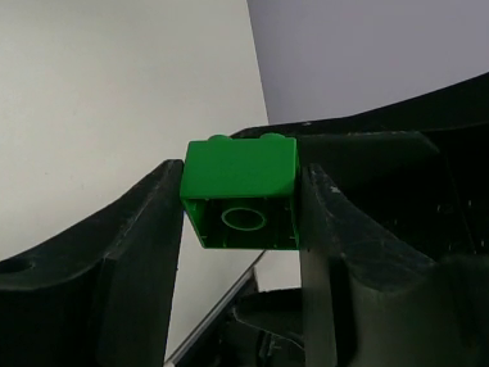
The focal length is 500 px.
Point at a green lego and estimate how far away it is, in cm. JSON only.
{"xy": [239, 181], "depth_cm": 13.3}
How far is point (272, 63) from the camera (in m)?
0.839
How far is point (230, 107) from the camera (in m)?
0.708
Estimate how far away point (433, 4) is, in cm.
71.3
